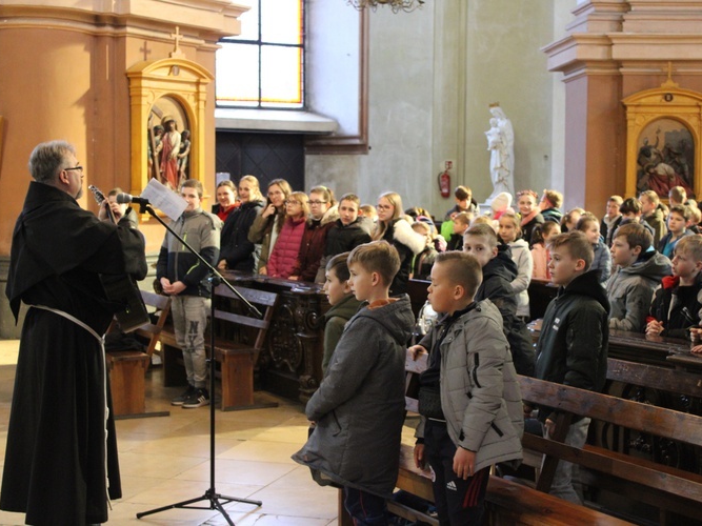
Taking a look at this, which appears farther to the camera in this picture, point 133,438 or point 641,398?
point 133,438

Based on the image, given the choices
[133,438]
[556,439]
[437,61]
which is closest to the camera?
[556,439]

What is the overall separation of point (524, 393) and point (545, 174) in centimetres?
1656

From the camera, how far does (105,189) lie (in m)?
12.7

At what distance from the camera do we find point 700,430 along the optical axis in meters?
3.90

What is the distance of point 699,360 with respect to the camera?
488 centimetres

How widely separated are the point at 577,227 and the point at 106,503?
4.92 meters

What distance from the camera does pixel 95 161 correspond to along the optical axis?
12532 mm

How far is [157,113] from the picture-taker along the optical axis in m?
13.0

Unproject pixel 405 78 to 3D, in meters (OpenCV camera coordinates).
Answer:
(1.09, -3.67, 20.72)

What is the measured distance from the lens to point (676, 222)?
921cm

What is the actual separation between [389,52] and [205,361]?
13.3m

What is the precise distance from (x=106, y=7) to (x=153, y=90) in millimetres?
1102

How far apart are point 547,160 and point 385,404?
56.3 feet

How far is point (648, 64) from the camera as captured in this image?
48.0 ft

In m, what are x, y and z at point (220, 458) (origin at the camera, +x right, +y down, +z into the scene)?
(-0.84, 1.25, 6.72)

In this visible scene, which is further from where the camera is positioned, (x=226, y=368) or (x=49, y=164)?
(x=226, y=368)

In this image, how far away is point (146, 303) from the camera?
9.65m

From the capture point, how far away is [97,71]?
12.5 m

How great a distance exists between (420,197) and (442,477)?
16.8 metres

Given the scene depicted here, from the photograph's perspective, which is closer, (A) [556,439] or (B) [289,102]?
(A) [556,439]

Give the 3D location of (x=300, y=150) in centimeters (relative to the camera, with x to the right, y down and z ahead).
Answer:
(-101, -224, 2091)

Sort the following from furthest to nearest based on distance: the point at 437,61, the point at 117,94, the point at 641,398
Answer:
the point at 437,61
the point at 117,94
the point at 641,398
